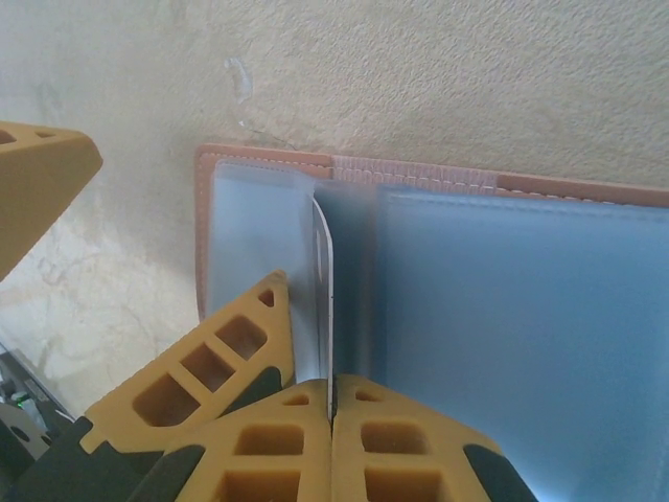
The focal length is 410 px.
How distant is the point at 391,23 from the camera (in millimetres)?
92

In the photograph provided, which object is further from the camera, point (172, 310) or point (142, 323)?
point (142, 323)

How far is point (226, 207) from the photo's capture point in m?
0.144

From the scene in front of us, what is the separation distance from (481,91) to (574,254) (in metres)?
0.037

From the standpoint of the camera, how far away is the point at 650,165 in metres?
0.070

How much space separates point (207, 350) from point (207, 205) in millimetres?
69

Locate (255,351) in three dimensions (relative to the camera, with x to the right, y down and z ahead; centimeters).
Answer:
(-2.0, 2.7, 10.7)

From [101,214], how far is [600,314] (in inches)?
8.49

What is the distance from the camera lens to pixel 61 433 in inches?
13.65

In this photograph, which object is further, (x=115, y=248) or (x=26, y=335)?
(x=26, y=335)

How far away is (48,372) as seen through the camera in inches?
14.19

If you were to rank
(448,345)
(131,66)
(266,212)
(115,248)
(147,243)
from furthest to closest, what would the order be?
(115,248)
(147,243)
(131,66)
(266,212)
(448,345)

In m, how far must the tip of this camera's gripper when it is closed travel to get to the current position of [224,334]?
0.031

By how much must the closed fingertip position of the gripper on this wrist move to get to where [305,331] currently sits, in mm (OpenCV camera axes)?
(-9, -8, 37)

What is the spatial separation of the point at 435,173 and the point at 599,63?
1.40 inches

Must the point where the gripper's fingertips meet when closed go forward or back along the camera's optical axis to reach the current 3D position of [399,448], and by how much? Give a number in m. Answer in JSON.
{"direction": "back", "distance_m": 0.020}

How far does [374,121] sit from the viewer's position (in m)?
0.100

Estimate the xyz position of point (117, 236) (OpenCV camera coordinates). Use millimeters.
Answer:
(-107, -6, 204)

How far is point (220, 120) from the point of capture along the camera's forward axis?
0.135m

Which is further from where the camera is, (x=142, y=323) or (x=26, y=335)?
(x=26, y=335)

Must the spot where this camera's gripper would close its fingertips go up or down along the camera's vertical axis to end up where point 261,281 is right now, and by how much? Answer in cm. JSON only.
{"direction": "up", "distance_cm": 2.5}

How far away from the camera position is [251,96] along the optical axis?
12.4 centimetres

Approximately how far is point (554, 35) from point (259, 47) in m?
0.077

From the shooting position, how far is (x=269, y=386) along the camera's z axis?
3.61 inches

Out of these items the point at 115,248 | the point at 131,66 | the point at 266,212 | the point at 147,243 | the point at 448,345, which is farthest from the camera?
the point at 115,248

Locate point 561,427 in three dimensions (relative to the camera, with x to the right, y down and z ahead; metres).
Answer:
(0.050, 0.039, 0.088)

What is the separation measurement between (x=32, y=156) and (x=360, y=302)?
123mm
